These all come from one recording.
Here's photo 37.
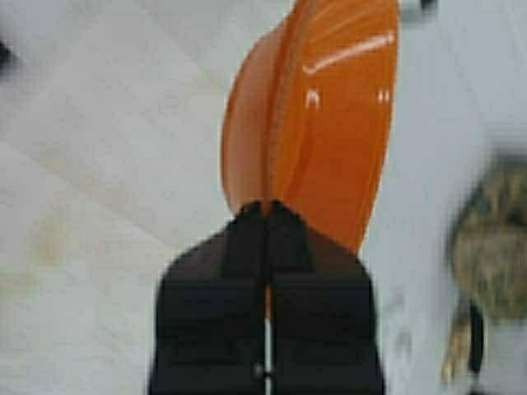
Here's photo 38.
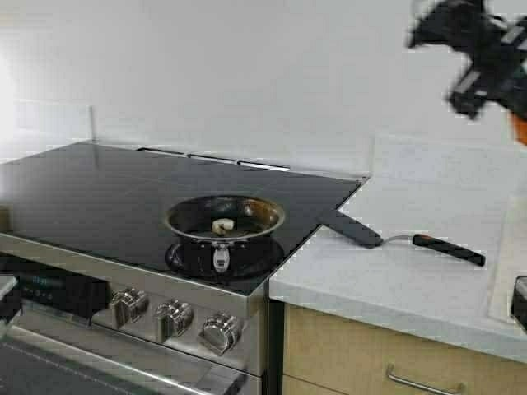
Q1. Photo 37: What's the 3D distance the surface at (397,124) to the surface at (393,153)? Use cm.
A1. Estimated: 3.7 cm.

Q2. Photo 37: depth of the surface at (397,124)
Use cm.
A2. 66.1 cm, roughly.

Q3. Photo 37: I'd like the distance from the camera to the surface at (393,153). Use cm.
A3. Roughly 66.7 cm.

